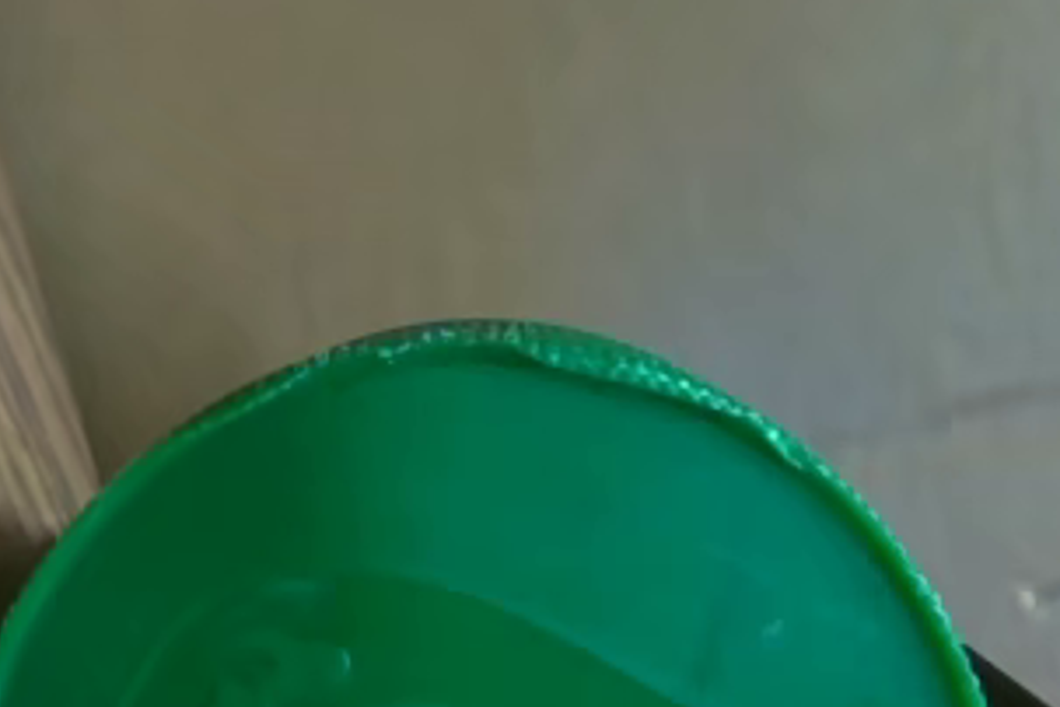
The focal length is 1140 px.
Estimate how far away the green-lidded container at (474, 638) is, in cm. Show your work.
True size ≈ 6.0 cm
Edge pixels: (12, 610), (942, 610)
Size in pixels = 942 - 12 = 930 px
Distance = focal length × true size / size in pixels = 1140 × 6.0 / 930 = 7.4 cm
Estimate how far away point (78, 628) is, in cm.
7.1
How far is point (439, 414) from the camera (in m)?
0.072
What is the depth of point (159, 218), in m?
0.292
